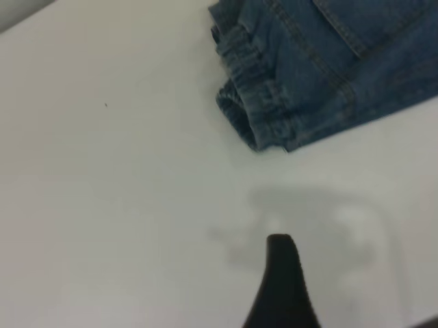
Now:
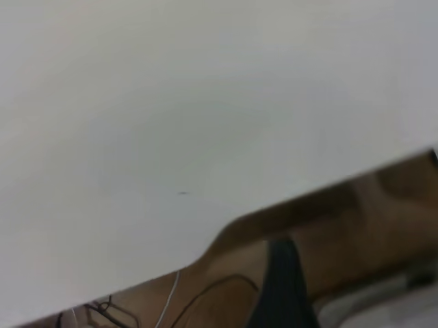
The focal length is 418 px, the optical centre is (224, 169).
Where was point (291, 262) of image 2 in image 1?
on the gripper
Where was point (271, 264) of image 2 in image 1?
on the gripper
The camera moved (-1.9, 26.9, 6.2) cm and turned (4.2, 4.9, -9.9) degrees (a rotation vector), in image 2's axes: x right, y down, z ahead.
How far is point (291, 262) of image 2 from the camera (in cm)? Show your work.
In image 1: it moves with the camera, so can't triangulate
Depth ≈ 10.7 cm
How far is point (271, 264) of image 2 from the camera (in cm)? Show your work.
In image 1: it moves with the camera, so can't triangulate
Depth ≈ 10.7 cm
